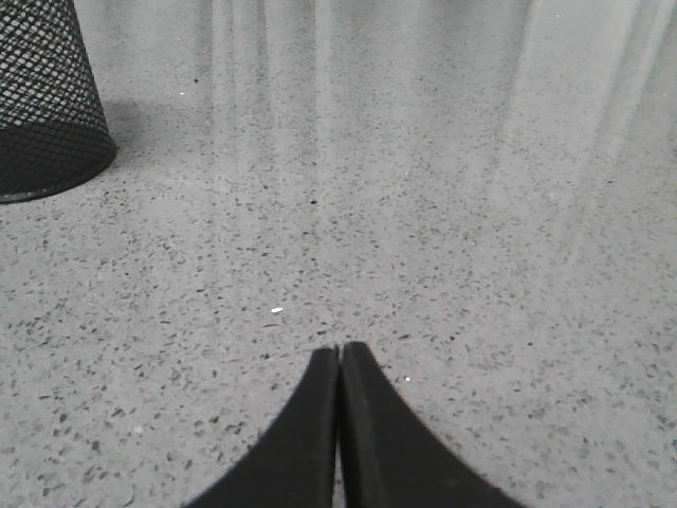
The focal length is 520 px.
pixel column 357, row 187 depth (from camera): 10 inches.
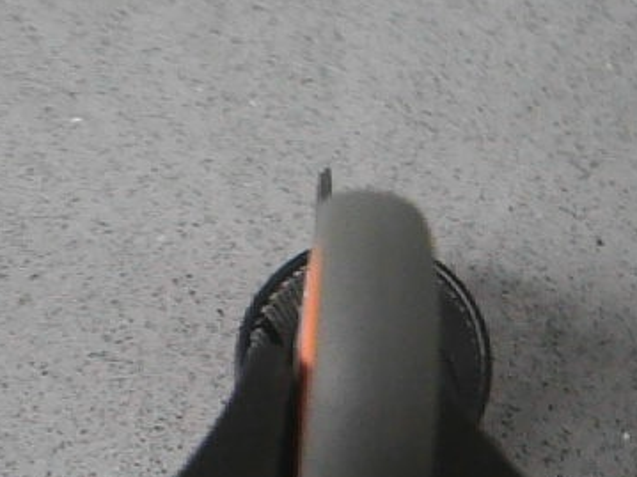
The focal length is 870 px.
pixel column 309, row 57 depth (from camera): 18 inches.
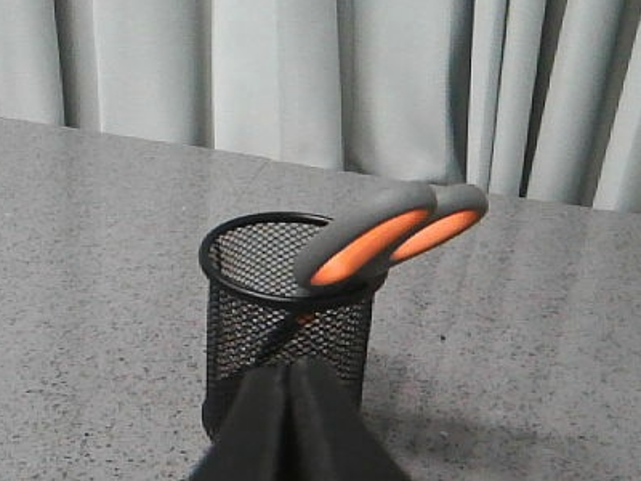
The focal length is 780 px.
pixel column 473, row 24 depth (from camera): 28 inches.
